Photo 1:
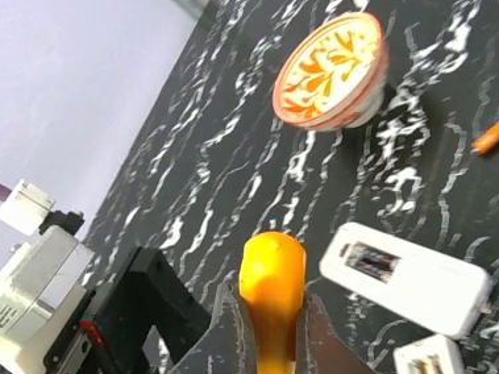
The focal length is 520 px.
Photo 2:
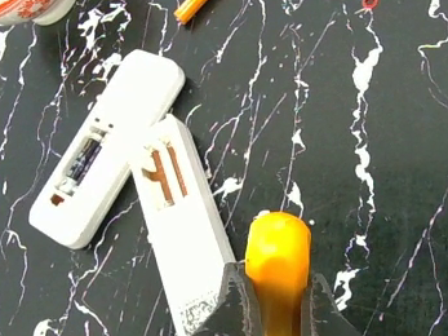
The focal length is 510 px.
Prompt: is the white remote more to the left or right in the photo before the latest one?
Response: right

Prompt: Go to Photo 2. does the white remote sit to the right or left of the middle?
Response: left

